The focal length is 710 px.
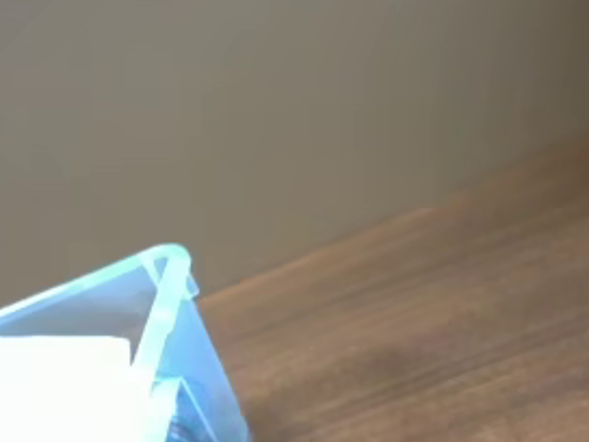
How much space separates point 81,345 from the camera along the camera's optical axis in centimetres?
41.1

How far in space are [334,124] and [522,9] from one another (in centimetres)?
18.6

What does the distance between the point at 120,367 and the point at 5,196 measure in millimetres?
275

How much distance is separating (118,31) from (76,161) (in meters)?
0.119

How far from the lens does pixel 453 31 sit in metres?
0.583

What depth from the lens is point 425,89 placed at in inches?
23.76

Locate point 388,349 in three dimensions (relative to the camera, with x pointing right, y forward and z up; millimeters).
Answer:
(64, 484, -87)

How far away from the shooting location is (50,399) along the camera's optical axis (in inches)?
14.28

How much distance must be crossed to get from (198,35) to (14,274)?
0.909 ft

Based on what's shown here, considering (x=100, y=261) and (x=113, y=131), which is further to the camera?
(x=100, y=261)

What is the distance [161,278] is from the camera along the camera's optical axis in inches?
17.05

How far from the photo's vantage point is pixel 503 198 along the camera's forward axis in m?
0.590

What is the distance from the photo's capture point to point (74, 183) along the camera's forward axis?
0.612 m

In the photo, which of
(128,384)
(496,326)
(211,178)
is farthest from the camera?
(211,178)

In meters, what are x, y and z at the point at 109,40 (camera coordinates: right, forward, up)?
(-0.149, 0.562, 0.147)

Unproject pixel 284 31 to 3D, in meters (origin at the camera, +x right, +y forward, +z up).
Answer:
(-0.008, 0.572, 0.156)

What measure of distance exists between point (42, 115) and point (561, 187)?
0.431m

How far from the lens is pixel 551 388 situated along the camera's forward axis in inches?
15.42

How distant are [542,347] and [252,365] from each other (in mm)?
217

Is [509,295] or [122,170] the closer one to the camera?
[509,295]

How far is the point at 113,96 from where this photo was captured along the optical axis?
0.583 m

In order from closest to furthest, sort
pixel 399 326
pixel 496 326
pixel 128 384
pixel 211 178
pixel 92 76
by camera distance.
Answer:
pixel 128 384, pixel 496 326, pixel 399 326, pixel 92 76, pixel 211 178

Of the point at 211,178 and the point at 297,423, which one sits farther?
the point at 211,178
